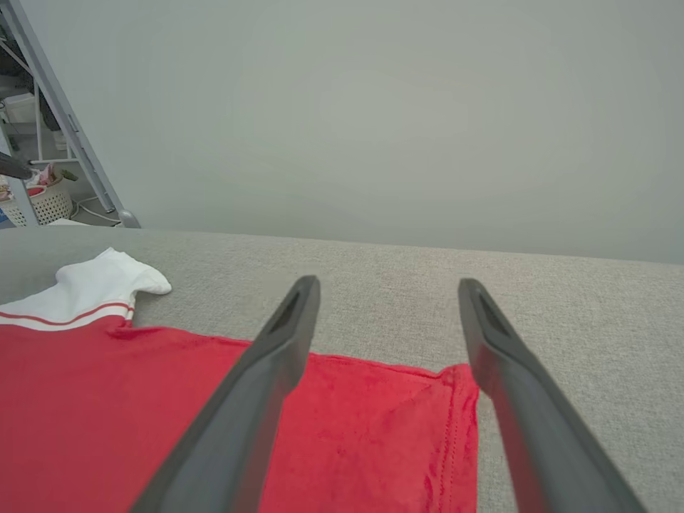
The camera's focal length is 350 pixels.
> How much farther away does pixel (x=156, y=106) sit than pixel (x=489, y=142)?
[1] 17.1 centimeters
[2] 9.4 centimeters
[1] 17.1 centimeters
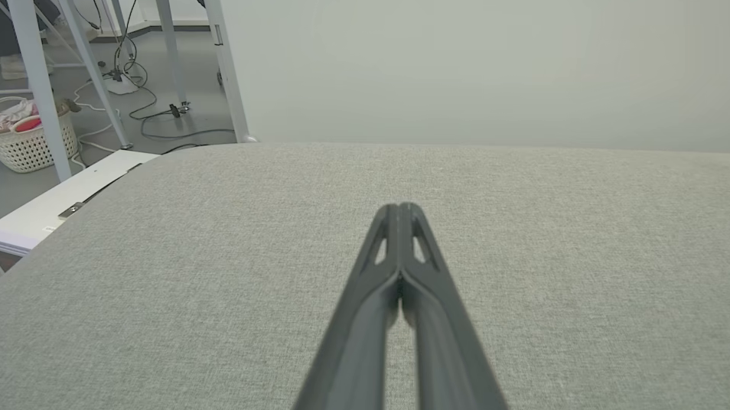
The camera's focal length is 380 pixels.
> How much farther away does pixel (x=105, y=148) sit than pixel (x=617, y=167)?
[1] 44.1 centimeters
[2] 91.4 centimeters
[2] 91.4 centimeters
